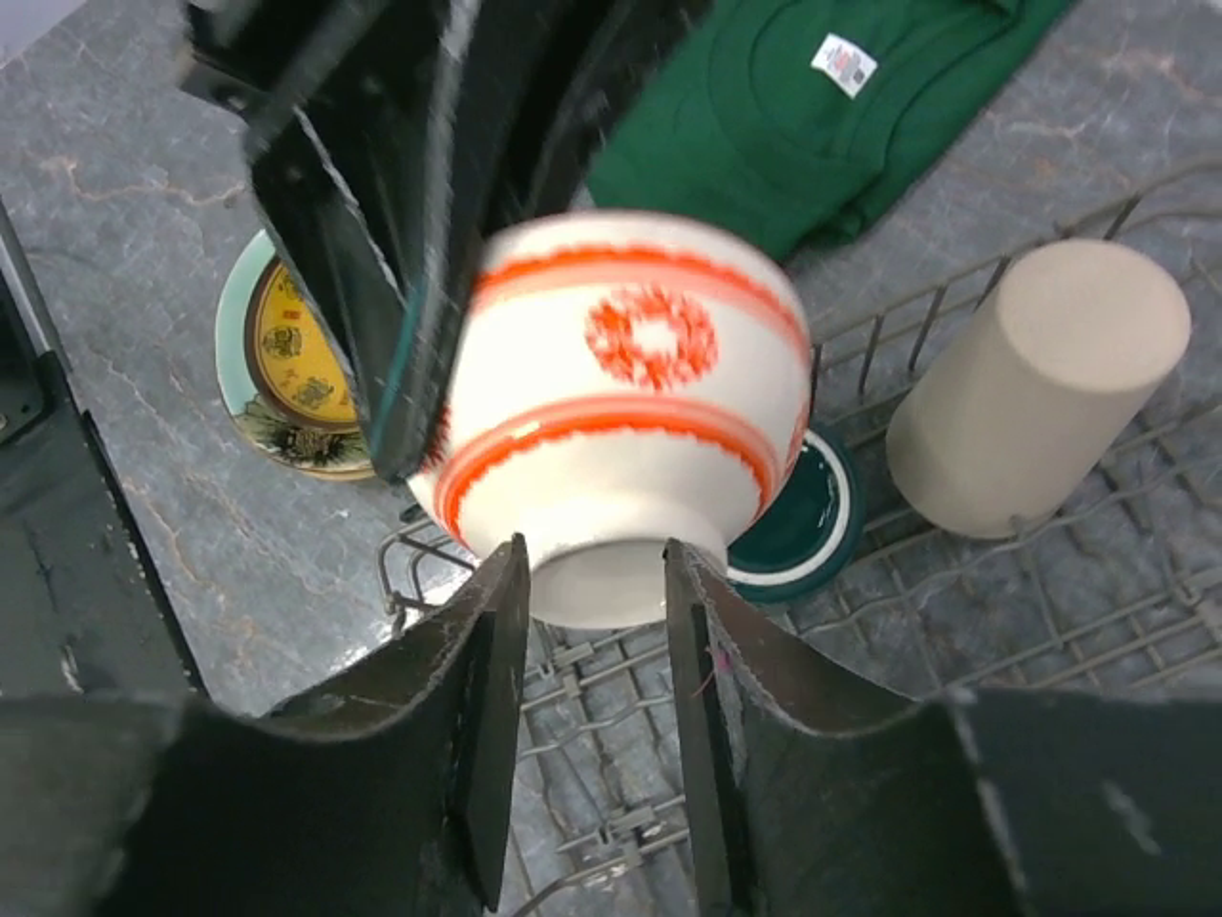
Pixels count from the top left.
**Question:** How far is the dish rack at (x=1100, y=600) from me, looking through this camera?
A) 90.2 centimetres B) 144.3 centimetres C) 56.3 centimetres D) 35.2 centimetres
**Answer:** D

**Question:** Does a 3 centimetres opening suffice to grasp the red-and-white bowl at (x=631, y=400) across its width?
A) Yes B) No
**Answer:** B

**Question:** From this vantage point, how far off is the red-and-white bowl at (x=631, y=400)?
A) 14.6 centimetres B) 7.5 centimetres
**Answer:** A

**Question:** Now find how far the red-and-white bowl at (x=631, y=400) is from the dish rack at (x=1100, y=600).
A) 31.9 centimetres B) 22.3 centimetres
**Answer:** A

